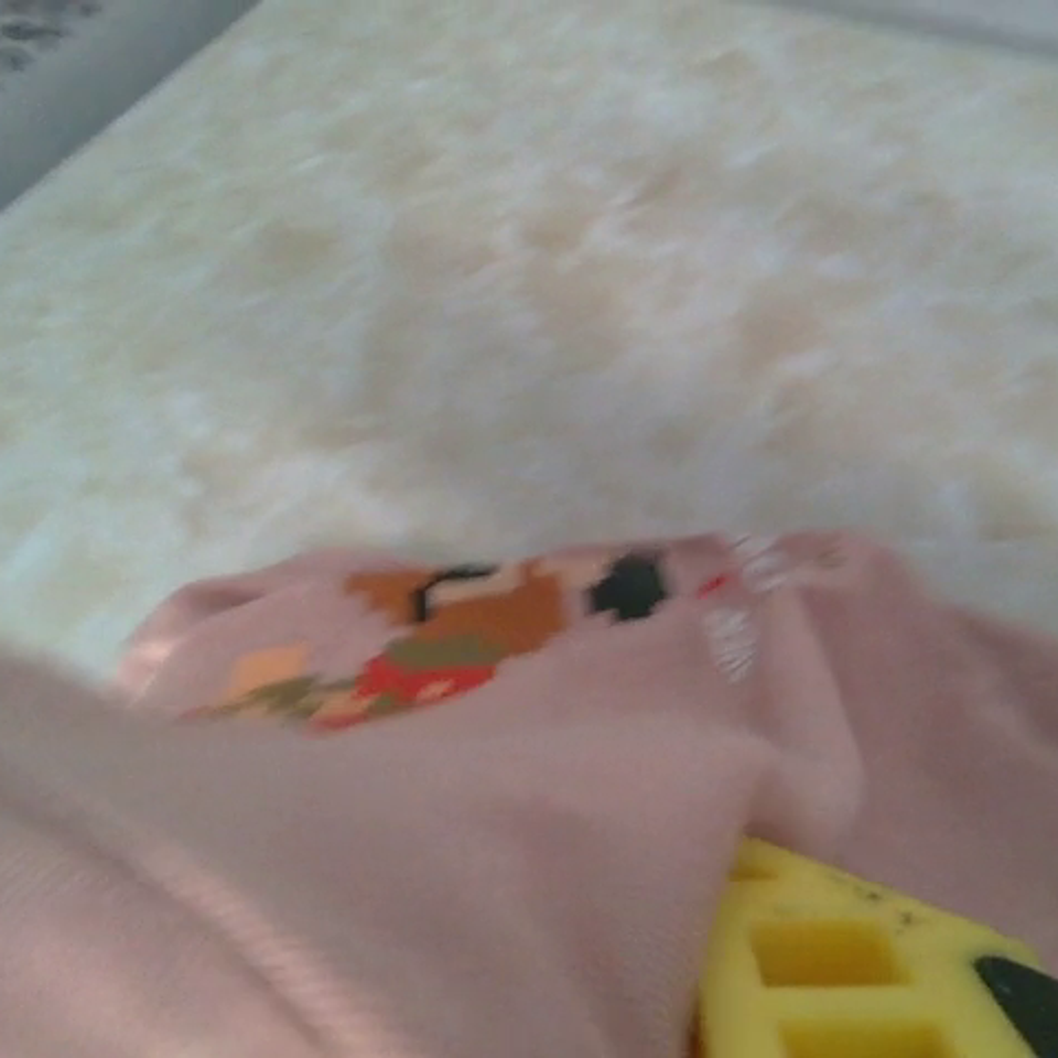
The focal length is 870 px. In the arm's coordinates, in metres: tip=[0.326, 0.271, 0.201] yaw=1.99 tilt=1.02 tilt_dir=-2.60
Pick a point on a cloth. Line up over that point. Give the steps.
Cloth: at (765, 688)
Going straight down, the gripper lands at: (766, 993)
Error right in the picture ≈ 0.009 m
Error up in the picture ≈ 0.076 m
Picture right, in the arm's axes = (cos(yaw), sin(yaw)) = (cos(1.99), sin(1.99)) = (-0.407, 0.913)
Picture up, in the arm's axes = (-sin(yaw), cos(yaw)) = (-0.913, -0.407)
Move = error right × picture right + error up × picture up = 0.009 × (-0.407, 0.913) + 0.076 × (-0.913, -0.407) = (-0.073, -0.023) m
Goal = tip + move = (0.326, 0.271) + (-0.073, -0.023) = (0.253, 0.248) m
Length of the move = √((-0.073)² + (-0.023)²) = 0.077 m
Lined up before the move (within 0.02 m)? 0.077 ≥ 0.02, so no
